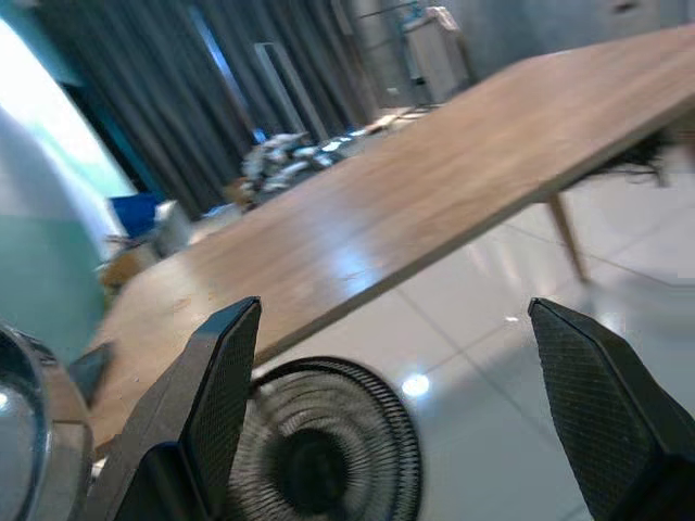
Prompt: Of point <194, 419> and point <491, 181>, which is a longer way from the camera?
Response: point <491, 181>

Prompt: How far back from the lens is point <306, 278>? (in centimetres)
Response: 53.3

Prompt: Is point <323, 379> in excess of 100 centimetres from the lens?
Response: Nope

Prompt: Which of these is closer to the viewer: point <546, 331> or point <413, 475>?
Response: point <546, 331>

